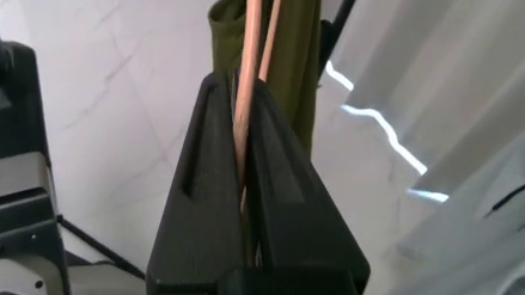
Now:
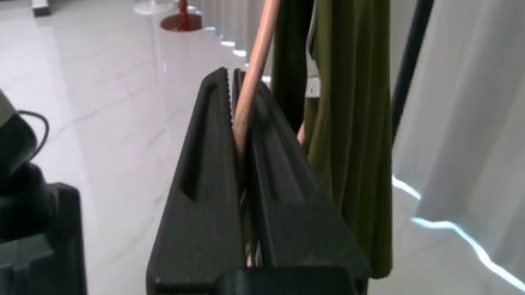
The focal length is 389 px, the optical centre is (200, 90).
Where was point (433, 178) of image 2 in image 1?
[366, 72]
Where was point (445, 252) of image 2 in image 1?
[364, 134]
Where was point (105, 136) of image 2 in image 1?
[54, 9]
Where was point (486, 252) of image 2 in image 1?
[395, 135]
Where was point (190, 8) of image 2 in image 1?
out of view
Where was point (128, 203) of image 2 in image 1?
[79, 77]
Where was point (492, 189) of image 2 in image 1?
[414, 82]
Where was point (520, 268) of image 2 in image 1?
[420, 148]
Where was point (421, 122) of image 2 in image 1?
[367, 18]
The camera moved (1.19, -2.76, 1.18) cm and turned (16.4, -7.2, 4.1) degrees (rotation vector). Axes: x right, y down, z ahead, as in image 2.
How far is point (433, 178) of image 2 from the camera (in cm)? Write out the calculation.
Match in image 1: (366, 72)
Lens distortion: small
Without the rotation = (366, 72) rotated by (-16.4, 7.2, -4.1) degrees = (435, 173)
Shift in y = 173 - 178 = -5 px, too small to triangulate
Estimated depth ≈ 134.2 cm
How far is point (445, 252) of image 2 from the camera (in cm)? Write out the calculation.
Match in image 1: (364, 134)
Lens distortion: small
Without the rotation = (364, 134) rotated by (-16.4, 7.2, -4.1) degrees = (449, 245)
Shift in y = 245 - 252 = -7 px, too small to triangulate
Estimated depth ≈ 132.4 cm
